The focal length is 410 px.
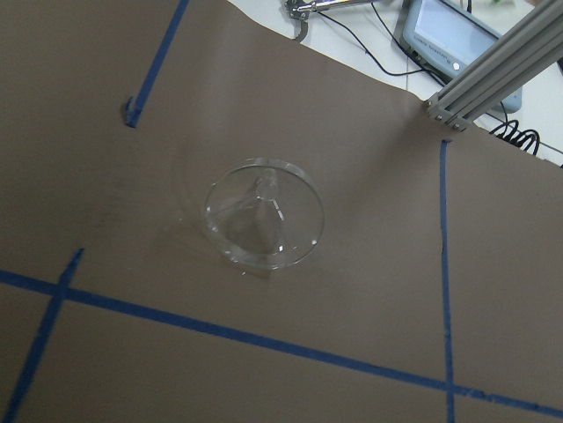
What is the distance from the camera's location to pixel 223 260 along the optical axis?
0.40 meters

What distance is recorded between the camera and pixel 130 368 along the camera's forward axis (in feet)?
1.11

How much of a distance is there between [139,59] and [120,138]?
0.10 meters

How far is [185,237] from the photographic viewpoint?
0.39 metres

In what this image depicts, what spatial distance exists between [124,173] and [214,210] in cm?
9.3

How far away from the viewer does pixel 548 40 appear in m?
0.45

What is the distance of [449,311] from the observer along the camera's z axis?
0.46 meters

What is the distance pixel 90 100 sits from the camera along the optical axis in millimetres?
407

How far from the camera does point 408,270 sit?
0.47 meters

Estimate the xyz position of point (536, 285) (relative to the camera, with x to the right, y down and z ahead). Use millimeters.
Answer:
(328, 92, 524)

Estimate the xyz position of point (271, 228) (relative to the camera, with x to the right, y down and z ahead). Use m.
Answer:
(-0.011, 0.016, 0.427)

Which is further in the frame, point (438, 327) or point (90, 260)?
point (438, 327)

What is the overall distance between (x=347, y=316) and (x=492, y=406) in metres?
0.19

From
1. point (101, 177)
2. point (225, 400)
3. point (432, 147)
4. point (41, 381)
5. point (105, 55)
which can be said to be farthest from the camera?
point (432, 147)

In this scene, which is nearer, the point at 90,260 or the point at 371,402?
the point at 90,260

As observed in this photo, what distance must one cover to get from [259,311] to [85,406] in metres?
0.16

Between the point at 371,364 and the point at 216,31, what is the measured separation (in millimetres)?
419

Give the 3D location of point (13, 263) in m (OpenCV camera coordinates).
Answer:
(-0.221, 0.041, 0.336)

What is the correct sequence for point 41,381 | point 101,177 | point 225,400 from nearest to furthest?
1. point 41,381
2. point 225,400
3. point 101,177

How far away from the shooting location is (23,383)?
31.0 centimetres

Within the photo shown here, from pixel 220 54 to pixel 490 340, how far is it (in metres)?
0.46

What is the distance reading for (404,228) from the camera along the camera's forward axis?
0.49 m
